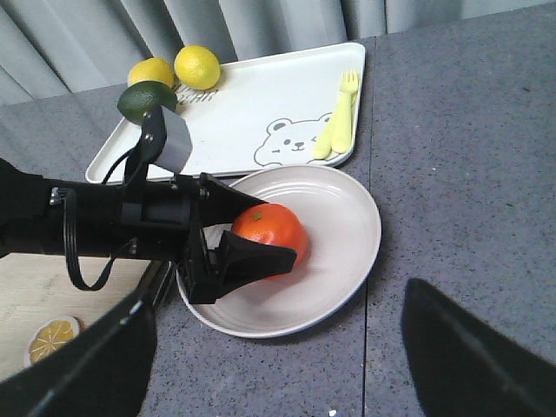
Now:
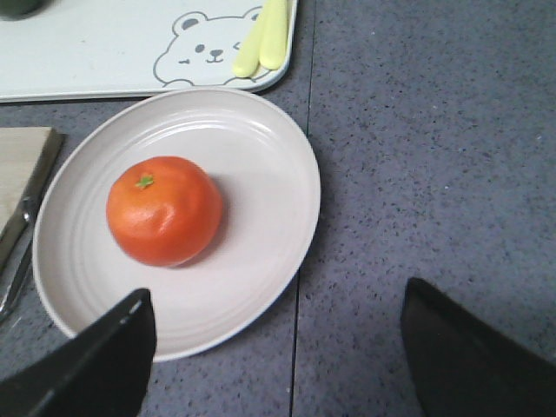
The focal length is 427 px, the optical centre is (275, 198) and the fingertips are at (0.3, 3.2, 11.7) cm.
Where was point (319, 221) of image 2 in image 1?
[380, 252]
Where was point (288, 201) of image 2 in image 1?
[357, 239]
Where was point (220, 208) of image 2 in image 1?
[306, 241]
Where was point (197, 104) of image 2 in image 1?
[289, 176]
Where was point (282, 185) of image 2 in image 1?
[352, 228]
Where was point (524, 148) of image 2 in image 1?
[539, 199]
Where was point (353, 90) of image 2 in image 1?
[403, 165]
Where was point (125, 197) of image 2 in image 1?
[243, 224]
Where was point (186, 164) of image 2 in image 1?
[283, 209]
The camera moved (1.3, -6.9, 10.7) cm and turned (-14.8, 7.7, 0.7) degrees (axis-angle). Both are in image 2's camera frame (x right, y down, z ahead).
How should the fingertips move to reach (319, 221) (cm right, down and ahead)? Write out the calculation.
In image 1: (380, 252)
Lens distortion: small
With the camera's turn undone = (380, 252) rotated by (14.8, -7.7, -0.7) degrees = (321, 140)
Shift in y = 140 - 221 = -81 px
Pixels from centre = 140 - 198 = -58 px
Depth = (focal length * move down - pixels from centre * move ahead) / shift = (427 * (-6.9) - (-58) * 10.7) / (-81) = (-2946.3 - (-620.6)) / (-81) = -2325.7 / (-81) = 28.7 cm
Right of the camera = (x - centre x) * depth / focal length = (319 - 275) * 28.7 / 427 = 3.0 cm
Down from the camera = (y - centre y) * depth / focal length = (221 - 198) * 28.7 / 427 = 1.5 cm
From the fingertips = (right, down, depth) - fingertips = (3.0, 1.5, 28.7) - (0.3, 3.2, 11.7) = (2.7, -1.7, 17.0) cm
Would closing now pinch that exact spot? no
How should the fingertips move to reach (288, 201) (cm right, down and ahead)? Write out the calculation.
In image 1: (357, 239)
Lens distortion: small
With the camera's turn undone = (357, 239) rotated by (14.8, -7.7, -0.7) degrees = (299, 127)
Shift in y = 127 - 201 = -74 px
Pixels from centre = 127 - 198 = -71 px
Depth = (focal length * move down - pixels from centre * move ahead) / shift = (427 * (-6.9) - (-71) * 10.7) / (-74) = (-2946.3 - (-759.7)) / (-74) = -2186.6 / (-74) = 29.5 cm
Right of the camera = (x - centre x) * depth / focal length = (288 - 275) * 29.5 / 427 = 0.9 cm
Down from the camera = (y - centre y) * depth / focal length = (201 - 198) * 29.5 / 427 = 0.2 cm
From the fingertips = (right, down, depth) - fingertips = (0.9, 0.2, 29.5) - (0.3, 3.2, 11.7) = (0.6, -3.0, 17.8) cm
Would closing now pinch that exact spot? no
